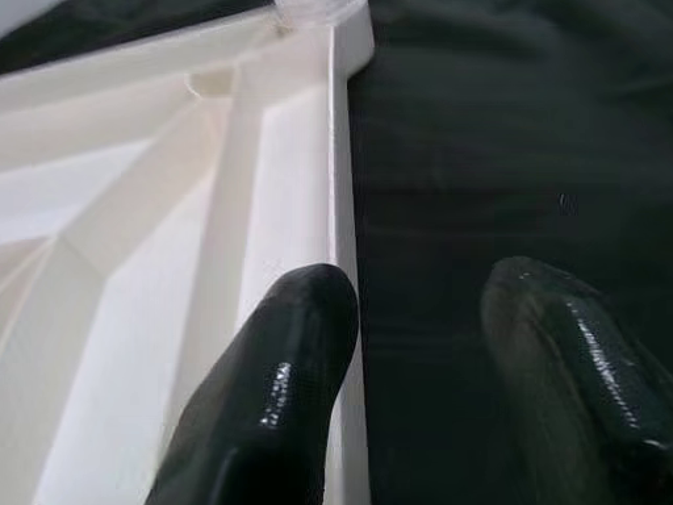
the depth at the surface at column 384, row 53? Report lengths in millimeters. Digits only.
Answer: 323
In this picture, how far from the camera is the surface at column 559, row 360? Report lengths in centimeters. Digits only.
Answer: 6.5
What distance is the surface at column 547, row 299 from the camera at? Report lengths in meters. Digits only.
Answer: 0.071
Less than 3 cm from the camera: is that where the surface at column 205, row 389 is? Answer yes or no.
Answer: No
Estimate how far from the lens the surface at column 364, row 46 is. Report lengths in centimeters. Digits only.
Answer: 30.3
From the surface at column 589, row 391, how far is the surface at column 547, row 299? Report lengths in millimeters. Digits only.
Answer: 15
